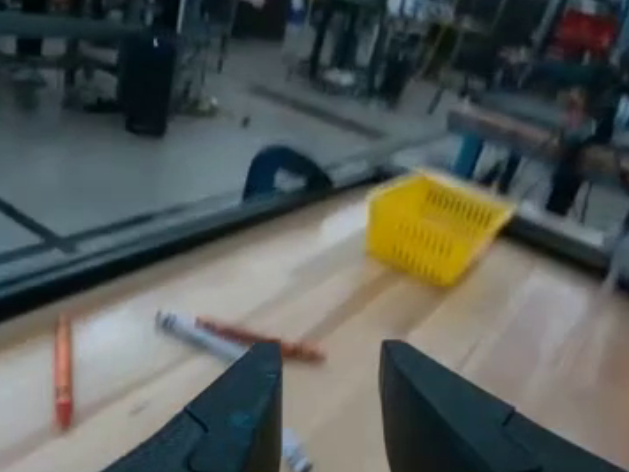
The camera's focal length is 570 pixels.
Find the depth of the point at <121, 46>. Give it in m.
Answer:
The point at <121, 46> sits about 3.724 m away.
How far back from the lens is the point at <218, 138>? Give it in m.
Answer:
Maybe 3.840 m.
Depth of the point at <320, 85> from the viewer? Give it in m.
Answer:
Its depth is about 6.143 m.
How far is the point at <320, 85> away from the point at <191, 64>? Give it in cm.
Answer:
They're about 191.5 cm apart.
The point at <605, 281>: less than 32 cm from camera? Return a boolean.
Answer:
False
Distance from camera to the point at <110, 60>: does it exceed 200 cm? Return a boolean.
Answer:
True
